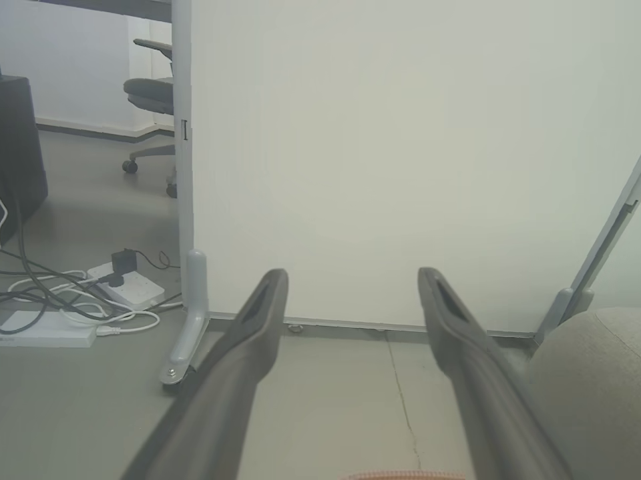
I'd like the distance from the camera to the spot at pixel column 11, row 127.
1.184 m
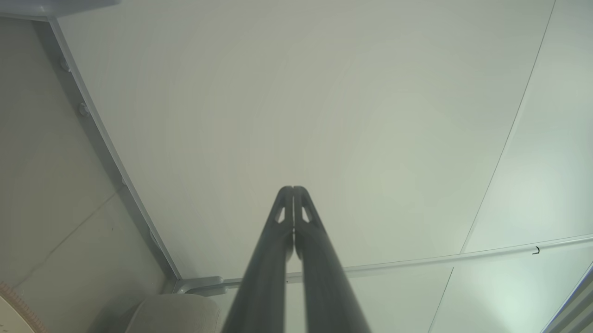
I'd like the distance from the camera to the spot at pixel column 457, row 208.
0.783 m
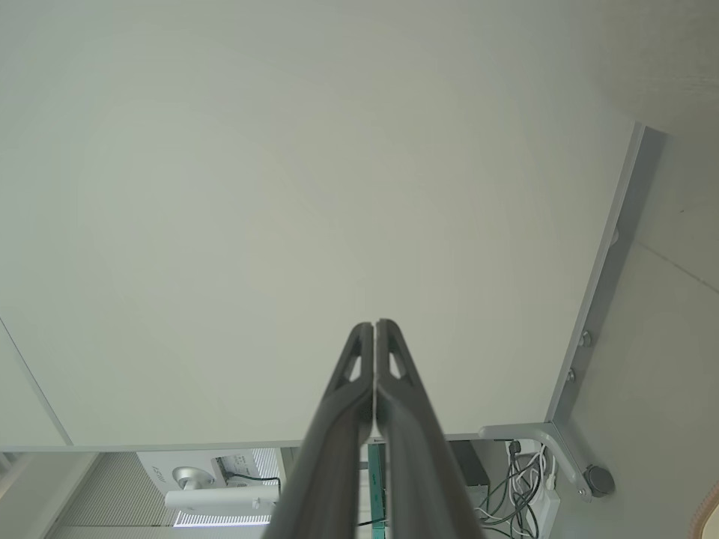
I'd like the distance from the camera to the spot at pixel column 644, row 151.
0.676 m
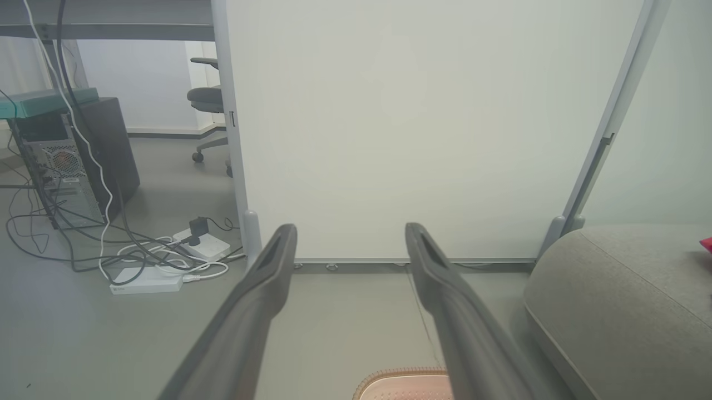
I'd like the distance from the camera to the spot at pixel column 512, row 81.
0.653 m
